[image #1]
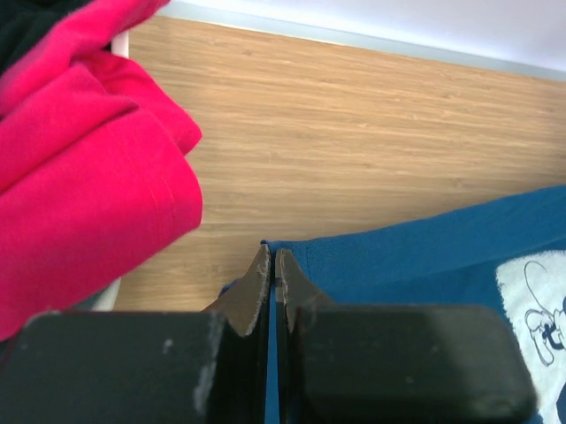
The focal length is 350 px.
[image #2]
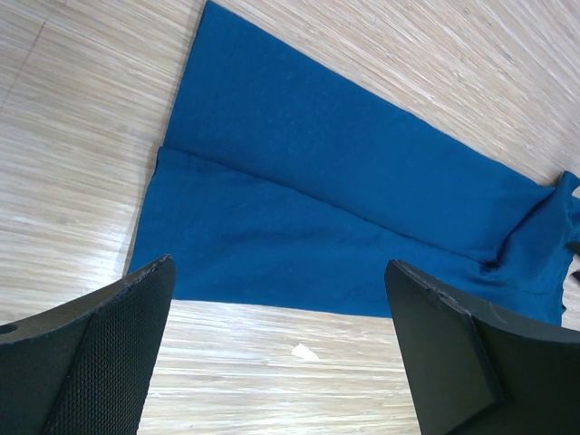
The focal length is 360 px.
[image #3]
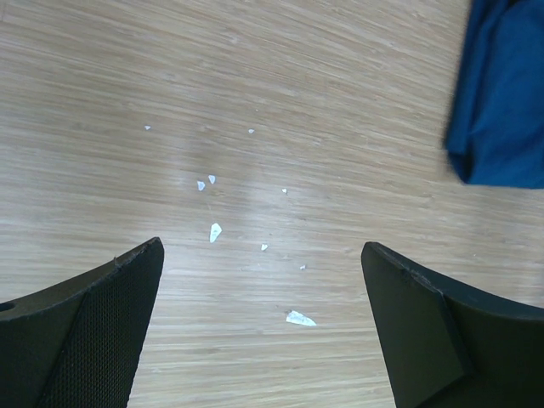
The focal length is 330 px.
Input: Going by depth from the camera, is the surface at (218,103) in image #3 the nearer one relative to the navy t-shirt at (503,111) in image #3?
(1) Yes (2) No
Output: (1)
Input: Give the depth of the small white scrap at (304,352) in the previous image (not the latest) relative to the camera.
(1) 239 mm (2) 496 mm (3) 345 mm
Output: (3)
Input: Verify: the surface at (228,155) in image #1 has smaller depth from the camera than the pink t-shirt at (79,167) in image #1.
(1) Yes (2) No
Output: (2)
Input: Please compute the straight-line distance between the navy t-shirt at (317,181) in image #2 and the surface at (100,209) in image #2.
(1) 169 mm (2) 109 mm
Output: (1)
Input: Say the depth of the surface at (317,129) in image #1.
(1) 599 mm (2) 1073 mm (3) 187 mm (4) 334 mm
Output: (4)
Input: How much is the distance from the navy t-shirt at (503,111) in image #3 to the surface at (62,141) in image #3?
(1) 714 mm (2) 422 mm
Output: (2)
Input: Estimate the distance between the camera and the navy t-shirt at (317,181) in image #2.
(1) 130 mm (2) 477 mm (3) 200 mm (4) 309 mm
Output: (4)
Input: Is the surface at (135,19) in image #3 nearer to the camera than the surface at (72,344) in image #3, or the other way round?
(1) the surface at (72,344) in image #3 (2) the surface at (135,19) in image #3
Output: (1)
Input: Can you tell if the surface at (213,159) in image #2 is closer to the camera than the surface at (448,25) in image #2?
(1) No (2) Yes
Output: (2)
